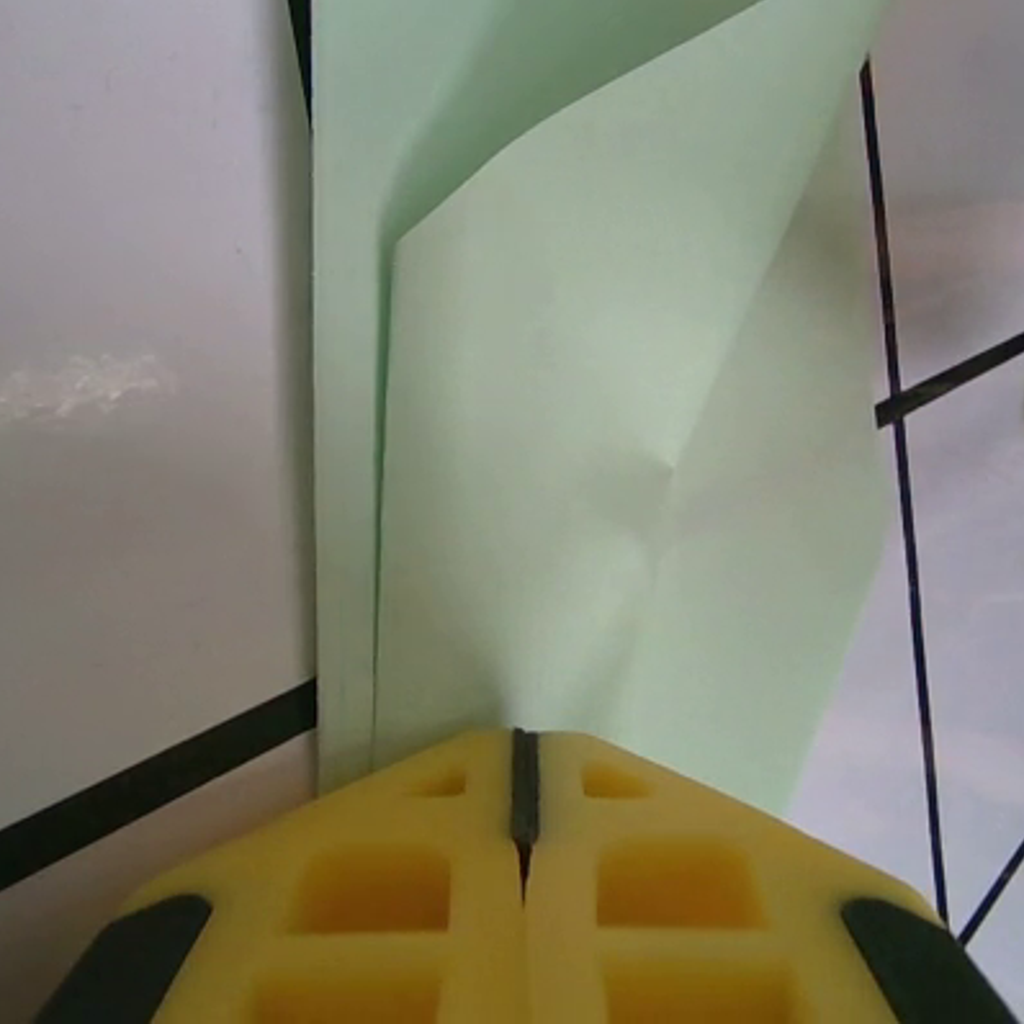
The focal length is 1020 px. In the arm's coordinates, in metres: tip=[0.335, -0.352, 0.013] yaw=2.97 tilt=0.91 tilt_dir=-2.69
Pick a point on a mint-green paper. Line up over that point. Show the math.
Mint-green paper: at (598, 1)
Where the gripper would land: (478, 767)
Gap right in the image: about 0.015 m
Gap up in the image: about 0.078 m
Image right, in the arm's axes = (cos(yaw), sin(yaw)) = (cos(2.97), sin(2.97)) = (-0.985, 0.171)
Image up, in the arm's axes = (-sin(yaw), cos(yaw)) = (-0.171, -0.985)
Move = gap right * image right + gap up * image up = 0.015 * (-0.985, 0.171) + 0.078 * (-0.171, -0.985) = (-0.028, -0.074) m
New position = tip + move = (0.335, -0.352) + (-0.028, -0.074) = (0.307, -0.426) m
Distance to move = sqrt((-0.028)^2 + (-0.074)^2) = 0.079 m
Lined up before the move (within 0.02 m)? 0.079 >= 0.02, so no
